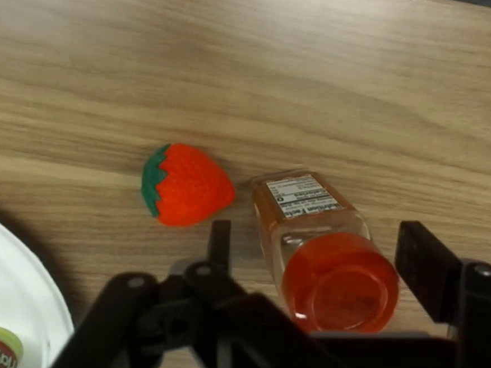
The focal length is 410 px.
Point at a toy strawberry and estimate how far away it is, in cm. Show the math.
Location: (191, 189)
Edge pixels: (160, 147), (204, 219)
Size in pixels = sqrt((204 - 160)**2 + (219 - 147)**2) = 84 px
Actual size ~ 4.4 cm
Distance = focal length * actual size / size in pixels = 410 * 4.4 / 84 = 21.5 cm
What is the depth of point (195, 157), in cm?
21.2
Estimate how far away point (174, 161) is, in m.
0.206
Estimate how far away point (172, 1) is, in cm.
21.6
